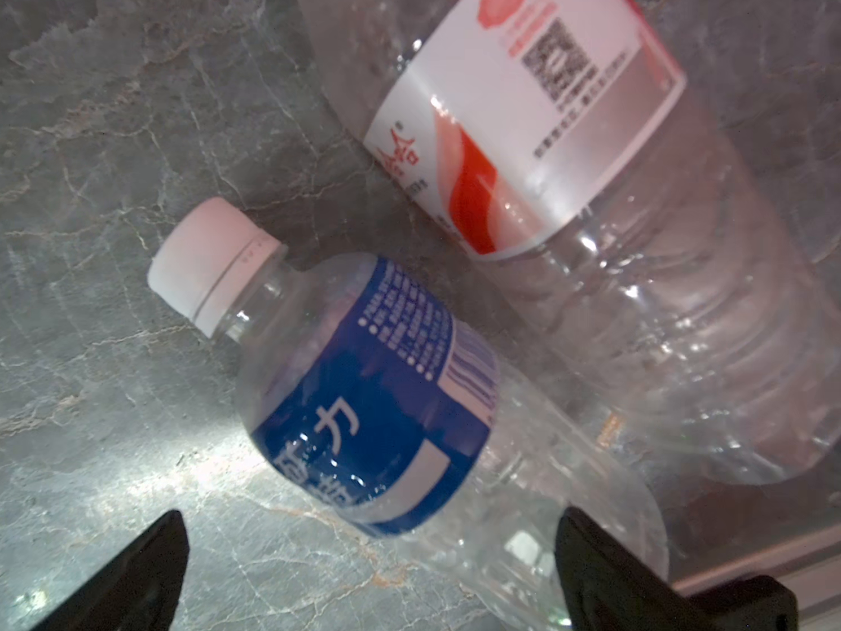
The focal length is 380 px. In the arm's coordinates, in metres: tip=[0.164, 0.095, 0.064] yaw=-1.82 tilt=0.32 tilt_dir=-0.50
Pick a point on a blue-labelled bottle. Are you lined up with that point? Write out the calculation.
Blue-labelled bottle: at (377, 406)
Where the gripper would land: (363, 530)
Offset right in the image ≈ 0.003 m
Offset up in the image ≈ 0.033 m
Image right, in the arm's axes = (cos(yaw), sin(yaw)) = (cos(-1.82), sin(-1.82)) = (-0.247, -0.969)
Image up, in the arm's axes = (-sin(yaw), cos(yaw)) = (0.969, -0.247)
Move = offset right · image right + offset up · image up = 0.003 · (-0.247, -0.969) + 0.033 · (0.969, -0.247) = (0.031, -0.011) m
Target = tip + move = (0.164, 0.095) + (0.031, -0.011) = (0.195, 0.084) m
Distance to move = √(0.031² + (-0.011)²) = 0.033 m
Lined up (within 0.02 m)? 0.033 ≥ 0.02, so no
